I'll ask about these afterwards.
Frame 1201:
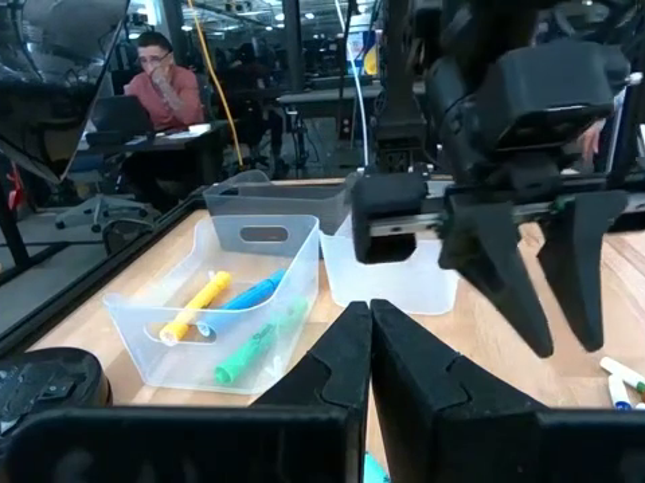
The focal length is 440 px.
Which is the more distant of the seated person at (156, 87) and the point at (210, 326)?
The seated person at (156, 87) sits farther back.
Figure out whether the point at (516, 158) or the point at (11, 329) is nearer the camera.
The point at (516, 158) is nearer.
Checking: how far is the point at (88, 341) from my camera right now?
The depth is 42.1 cm.
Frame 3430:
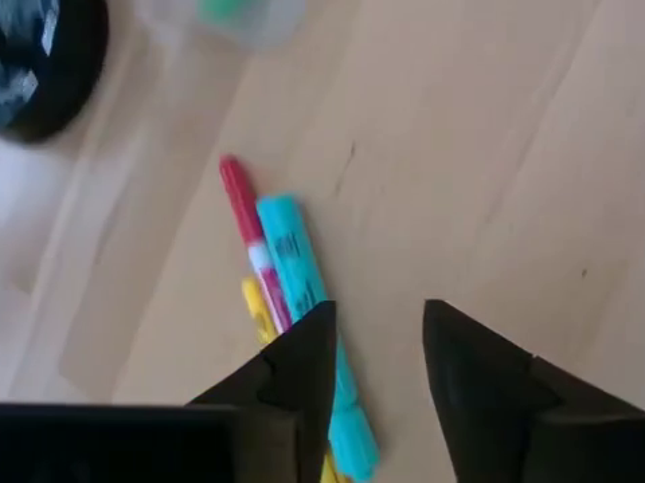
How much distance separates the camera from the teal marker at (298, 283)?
It's roughly 18.7 cm from the lens.
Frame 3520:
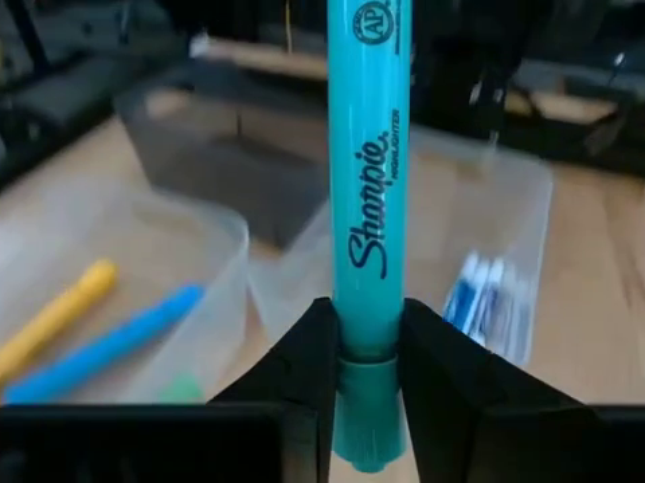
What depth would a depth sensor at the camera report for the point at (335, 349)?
About 8.0 cm.
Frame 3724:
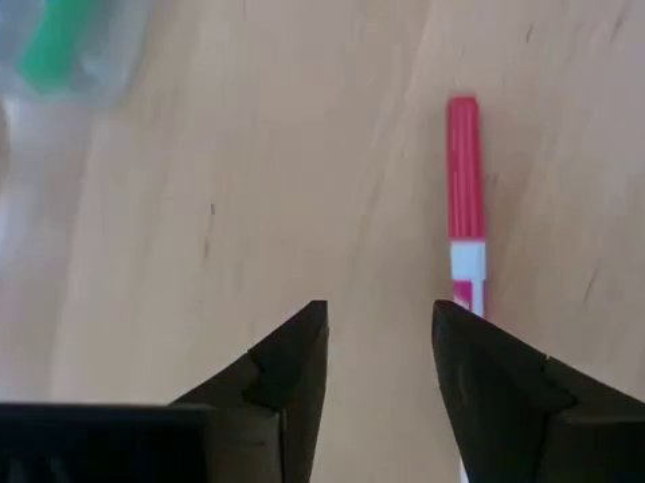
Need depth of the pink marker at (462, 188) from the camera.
Depth: 14.1 cm.
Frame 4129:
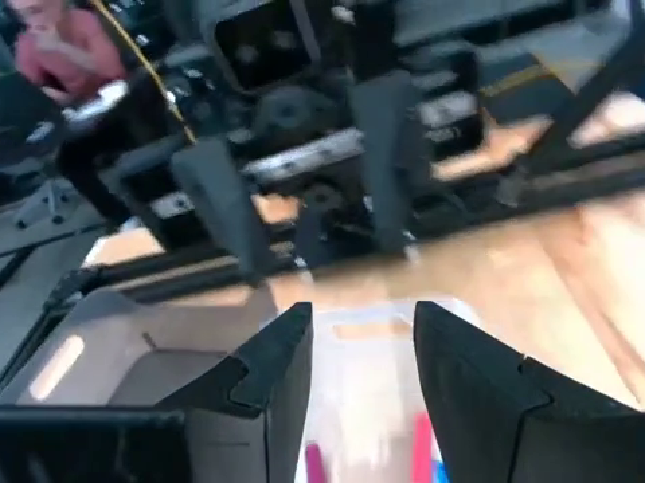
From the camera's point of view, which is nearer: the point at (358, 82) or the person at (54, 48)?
Closer: the point at (358, 82)
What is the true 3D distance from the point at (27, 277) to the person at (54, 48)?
The distance is about 123.5 cm.
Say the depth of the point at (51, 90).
About 192.3 cm.
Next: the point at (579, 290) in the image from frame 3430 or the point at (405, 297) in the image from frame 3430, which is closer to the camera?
Closer: the point at (579, 290) in the image from frame 3430
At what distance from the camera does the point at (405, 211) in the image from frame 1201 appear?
24.1 cm or so.
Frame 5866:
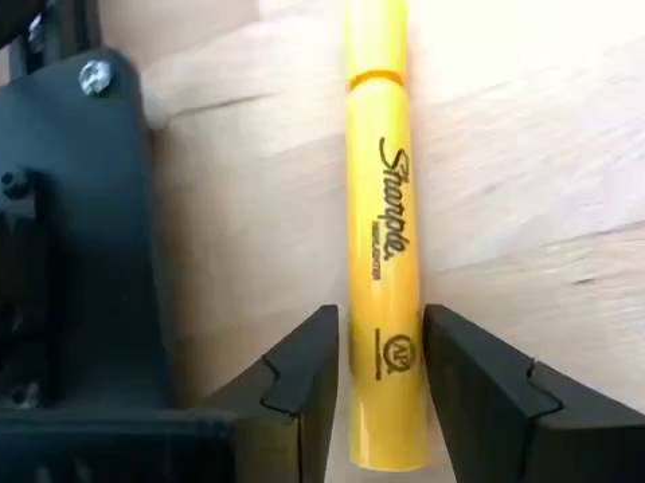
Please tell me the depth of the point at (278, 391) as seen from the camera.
Roughly 6.2 cm from the viewpoint.
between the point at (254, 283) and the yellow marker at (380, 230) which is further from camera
The point at (254, 283) is farther.
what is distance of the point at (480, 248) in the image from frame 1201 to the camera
Around 23.0 cm.
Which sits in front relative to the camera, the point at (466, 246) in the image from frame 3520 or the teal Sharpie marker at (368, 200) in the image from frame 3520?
Going with the teal Sharpie marker at (368, 200) in the image from frame 3520.
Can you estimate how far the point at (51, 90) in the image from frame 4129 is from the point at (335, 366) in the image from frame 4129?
That's roughly 214.9 cm.
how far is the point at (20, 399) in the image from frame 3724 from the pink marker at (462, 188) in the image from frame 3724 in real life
It comes to 24.9 cm.
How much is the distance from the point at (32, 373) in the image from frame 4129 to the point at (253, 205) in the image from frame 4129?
roughly 27.8 cm
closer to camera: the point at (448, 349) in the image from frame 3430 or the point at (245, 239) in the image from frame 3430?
the point at (448, 349) in the image from frame 3430
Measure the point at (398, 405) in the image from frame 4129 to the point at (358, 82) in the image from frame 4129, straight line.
Looks like 21.3 cm.
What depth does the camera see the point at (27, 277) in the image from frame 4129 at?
Estimated at 237.5 cm.
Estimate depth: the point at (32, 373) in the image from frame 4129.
Roughly 34.1 cm.
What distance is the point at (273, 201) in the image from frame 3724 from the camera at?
The camera is 17.6 cm from the point at (273, 201) in the image from frame 3724.
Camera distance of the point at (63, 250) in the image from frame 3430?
I'd estimate 26.6 cm.
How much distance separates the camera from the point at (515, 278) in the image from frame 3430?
The point at (515, 278) in the image from frame 3430 sits about 16.8 cm away.
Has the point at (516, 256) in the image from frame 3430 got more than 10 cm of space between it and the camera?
Yes.
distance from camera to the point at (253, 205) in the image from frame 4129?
It's roughly 18.6 cm from the lens.
